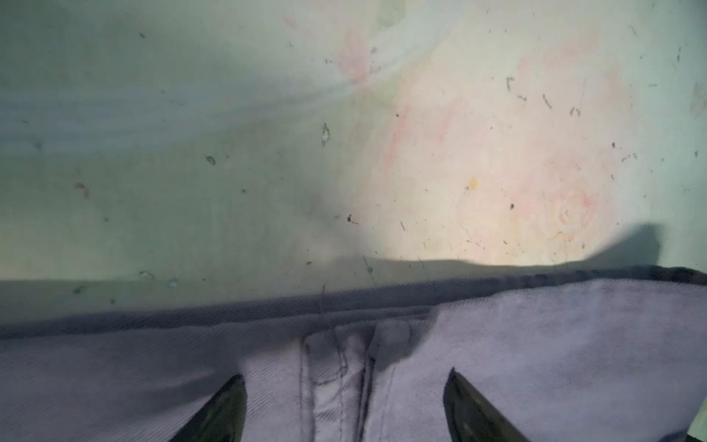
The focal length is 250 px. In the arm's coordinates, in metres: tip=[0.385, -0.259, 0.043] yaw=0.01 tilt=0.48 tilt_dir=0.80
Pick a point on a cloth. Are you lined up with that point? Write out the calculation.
Cloth: at (580, 350)
Spot straight below the gripper: (332, 340)
Offset right in the image ~ 0.176 m
Offset up in the image ~ -0.039 m
Image right, in the arm's axes = (cos(yaw), sin(yaw)) = (cos(0.01), sin(0.01)) = (1.000, 0.010)
Image up, in the arm's axes = (-sin(yaw), cos(yaw)) = (-0.010, 1.000)
Move = offset right * image right + offset up * image up = 0.176 * (1.000, 0.010) + (-0.039) * (-0.010, 1.000) = (0.176, -0.037) m
New position = tip + move = (0.385, -0.259) + (0.176, -0.037) = (0.561, -0.296) m
Length of the move = sqrt(0.176**2 + (-0.037)**2) = 0.180 m
Lined up (within 0.02 m)? 0.180 >= 0.02, so no
